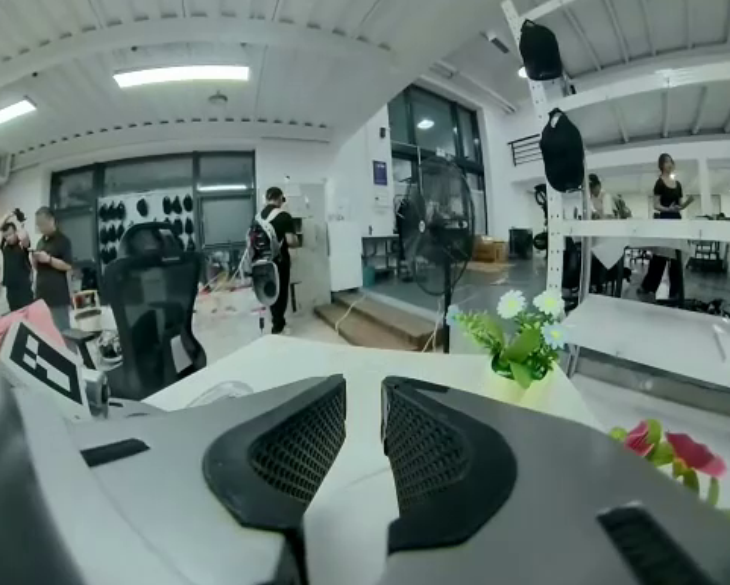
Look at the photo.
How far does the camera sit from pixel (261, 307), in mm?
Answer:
Approximately 2858 mm.
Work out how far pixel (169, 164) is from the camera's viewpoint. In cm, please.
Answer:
Around 245.2 cm.
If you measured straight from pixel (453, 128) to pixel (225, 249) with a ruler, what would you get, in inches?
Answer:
It comes to 236.8 in.
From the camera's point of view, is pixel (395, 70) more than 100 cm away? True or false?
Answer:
true
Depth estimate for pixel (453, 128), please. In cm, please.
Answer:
Roughly 483.2 cm.
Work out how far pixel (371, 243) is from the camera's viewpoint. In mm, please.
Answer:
3825 mm, roughly.
